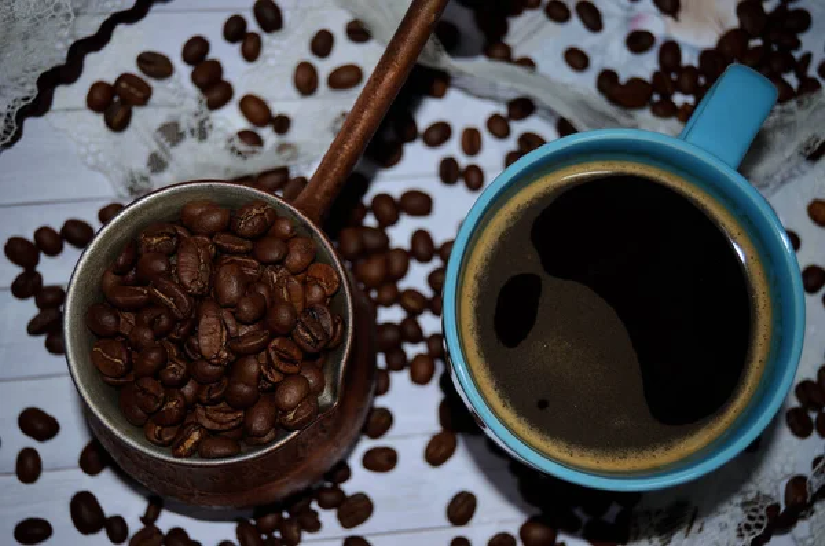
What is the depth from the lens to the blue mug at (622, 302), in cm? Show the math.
Edge pixels: (726, 69), (723, 463)
Real size across the line of sight ~ 10.1 cm
Apparent size = sqrt((726 - 723)**2 + (463 - 69)**2) = 394 px
Focal length ~ 1590 px
Depth = focal length * real size / apparent size = 1590 * 10.1 / 394 = 40.8 cm
